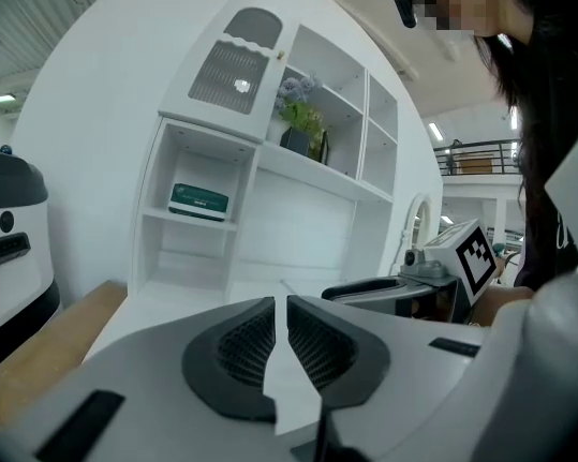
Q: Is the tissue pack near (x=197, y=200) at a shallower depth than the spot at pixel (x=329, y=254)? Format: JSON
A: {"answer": true}
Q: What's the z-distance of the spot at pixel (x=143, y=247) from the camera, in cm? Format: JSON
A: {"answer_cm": 35.5}
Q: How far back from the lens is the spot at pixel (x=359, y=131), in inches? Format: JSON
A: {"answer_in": 24.1}
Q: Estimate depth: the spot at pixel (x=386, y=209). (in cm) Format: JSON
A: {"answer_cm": 79.0}
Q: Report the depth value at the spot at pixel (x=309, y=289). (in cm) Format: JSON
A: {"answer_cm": 75.8}
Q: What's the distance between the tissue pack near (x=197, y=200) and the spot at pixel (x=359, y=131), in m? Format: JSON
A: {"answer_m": 0.701}
